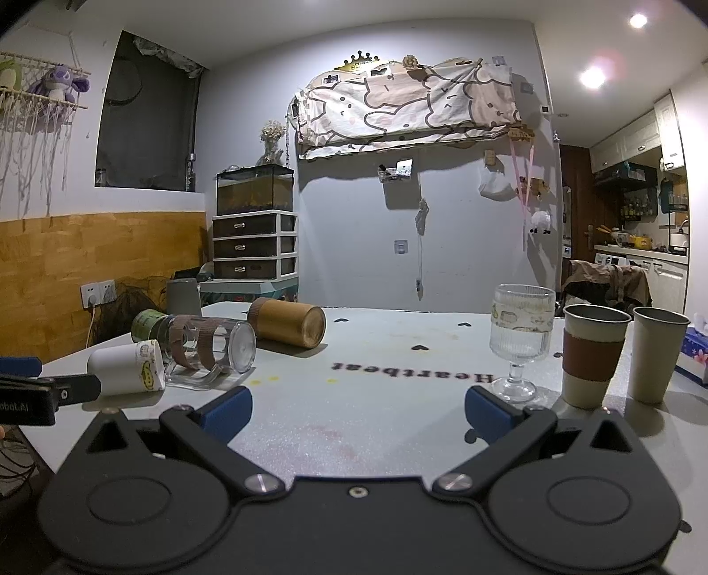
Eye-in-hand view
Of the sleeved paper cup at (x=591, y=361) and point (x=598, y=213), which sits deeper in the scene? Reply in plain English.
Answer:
Probably point (x=598, y=213).
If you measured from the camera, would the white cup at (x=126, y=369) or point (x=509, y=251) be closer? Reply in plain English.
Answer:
The white cup at (x=126, y=369) is the nearer one.
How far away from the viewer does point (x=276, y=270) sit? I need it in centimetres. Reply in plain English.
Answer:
The depth is 128 centimeters.
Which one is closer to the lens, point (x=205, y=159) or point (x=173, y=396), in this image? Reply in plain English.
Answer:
Point (x=173, y=396) is closest.
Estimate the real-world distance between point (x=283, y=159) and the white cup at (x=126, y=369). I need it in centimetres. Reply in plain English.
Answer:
Looks like 132 centimeters.
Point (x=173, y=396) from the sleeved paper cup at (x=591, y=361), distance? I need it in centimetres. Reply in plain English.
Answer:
Roughly 47 centimeters in a straight line.
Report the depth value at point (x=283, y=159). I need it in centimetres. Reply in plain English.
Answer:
The depth is 139 centimeters.
